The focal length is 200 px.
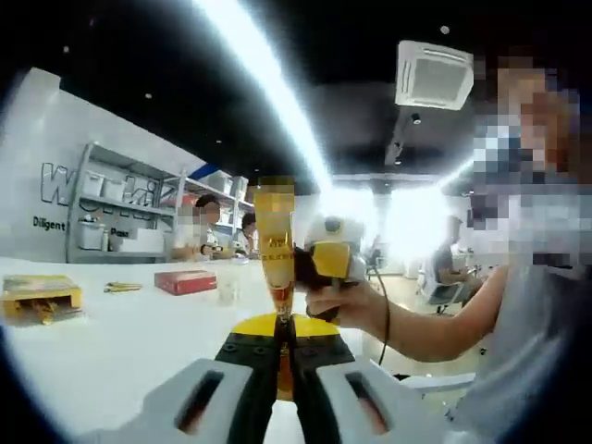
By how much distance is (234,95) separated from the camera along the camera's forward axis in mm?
2181

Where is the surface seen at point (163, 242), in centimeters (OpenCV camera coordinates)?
(-171.4, 23.9, 219.4)

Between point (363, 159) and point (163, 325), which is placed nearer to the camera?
point (163, 325)

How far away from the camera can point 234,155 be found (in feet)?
12.780

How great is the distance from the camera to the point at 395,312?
0.248 meters

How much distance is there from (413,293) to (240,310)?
3.448 m

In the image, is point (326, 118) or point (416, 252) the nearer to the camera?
point (326, 118)

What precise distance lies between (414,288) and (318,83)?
3923 millimetres

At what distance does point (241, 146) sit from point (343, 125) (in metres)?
2.015

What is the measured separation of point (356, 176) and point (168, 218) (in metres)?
4.347

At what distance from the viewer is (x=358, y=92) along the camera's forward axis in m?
2.063

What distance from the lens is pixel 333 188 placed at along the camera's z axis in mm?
5252

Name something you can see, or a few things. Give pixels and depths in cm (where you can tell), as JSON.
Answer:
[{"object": "flat yellow box", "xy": [35, 296]}, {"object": "coffee pouch", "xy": [276, 242]}, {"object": "red box", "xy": [185, 281], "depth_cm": 56.5}, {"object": "white table", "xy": [111, 351]}]

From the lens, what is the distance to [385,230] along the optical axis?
4.692m

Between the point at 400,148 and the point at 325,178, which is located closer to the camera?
the point at 400,148

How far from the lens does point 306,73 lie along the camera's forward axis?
1829 millimetres

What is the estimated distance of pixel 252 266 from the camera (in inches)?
59.21

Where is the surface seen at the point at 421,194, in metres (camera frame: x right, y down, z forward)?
(3.553, -0.827, 4.472)
